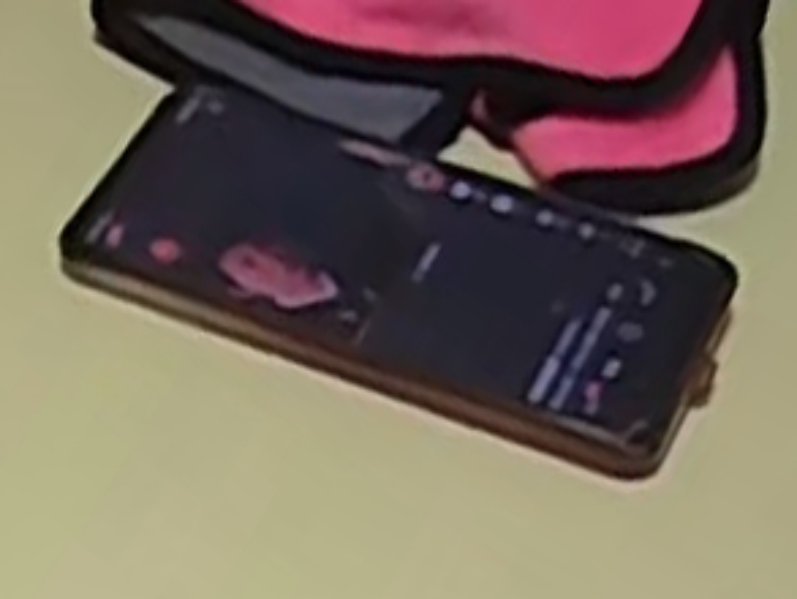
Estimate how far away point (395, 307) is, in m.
0.518
